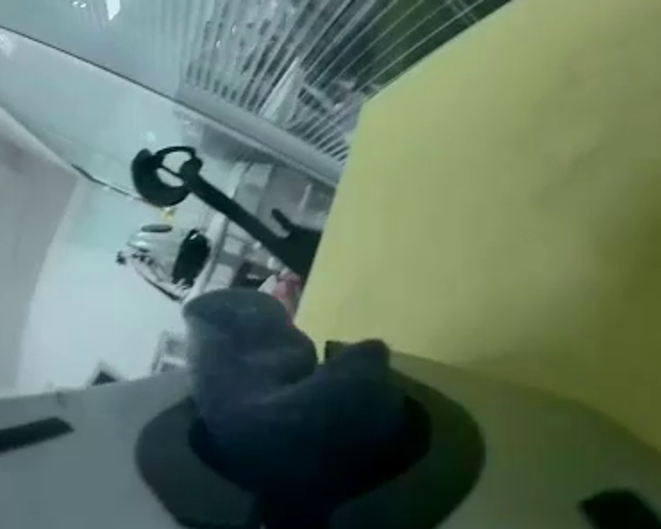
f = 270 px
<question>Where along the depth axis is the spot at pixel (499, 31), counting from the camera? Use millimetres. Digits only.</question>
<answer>178</answer>
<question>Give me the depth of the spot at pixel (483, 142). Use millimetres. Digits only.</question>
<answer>187</answer>
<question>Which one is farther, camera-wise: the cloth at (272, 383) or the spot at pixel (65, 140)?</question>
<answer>spot at pixel (65, 140)</answer>
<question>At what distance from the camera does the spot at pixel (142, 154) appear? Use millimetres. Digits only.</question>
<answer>577</answer>
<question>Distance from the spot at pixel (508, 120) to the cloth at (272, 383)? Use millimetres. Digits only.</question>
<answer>230</answer>
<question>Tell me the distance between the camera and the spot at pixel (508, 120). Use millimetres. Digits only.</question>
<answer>169</answer>
